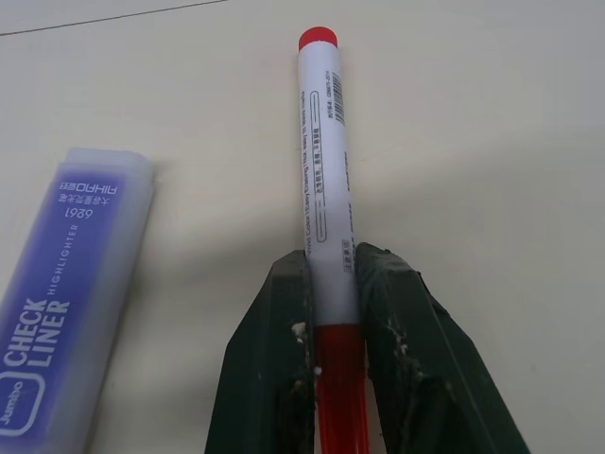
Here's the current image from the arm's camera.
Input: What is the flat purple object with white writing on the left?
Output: A highlighter
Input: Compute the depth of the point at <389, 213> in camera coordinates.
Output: 10.8 centimeters
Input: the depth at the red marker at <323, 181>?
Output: 10.3 centimeters
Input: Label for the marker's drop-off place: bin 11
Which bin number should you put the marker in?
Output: The marker should go in bin 11.
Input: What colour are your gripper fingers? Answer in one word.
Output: Black
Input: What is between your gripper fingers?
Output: A red and white marker is between my gripper fingers.
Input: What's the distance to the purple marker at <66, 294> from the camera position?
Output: 8.7 centimeters
